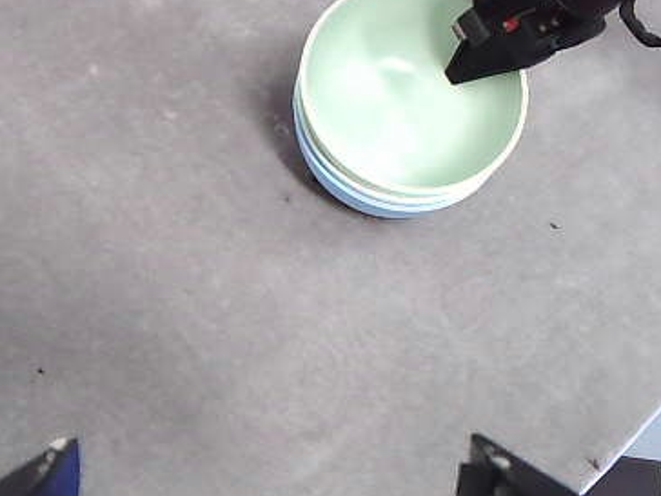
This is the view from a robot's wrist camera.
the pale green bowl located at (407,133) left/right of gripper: right
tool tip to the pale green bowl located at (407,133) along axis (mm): 437
